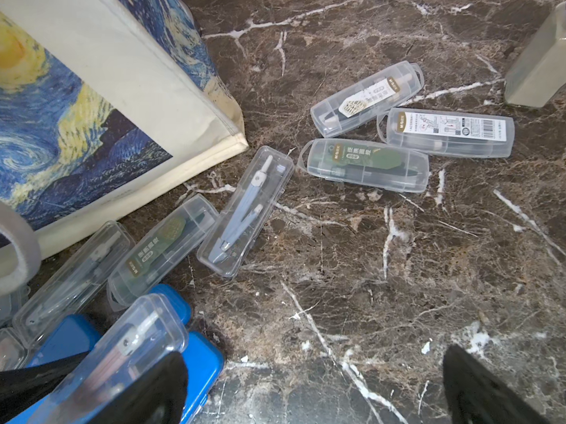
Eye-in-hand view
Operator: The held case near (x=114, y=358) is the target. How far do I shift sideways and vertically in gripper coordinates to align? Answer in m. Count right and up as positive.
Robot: -0.145, -0.085
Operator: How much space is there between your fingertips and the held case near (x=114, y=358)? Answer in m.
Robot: 0.179
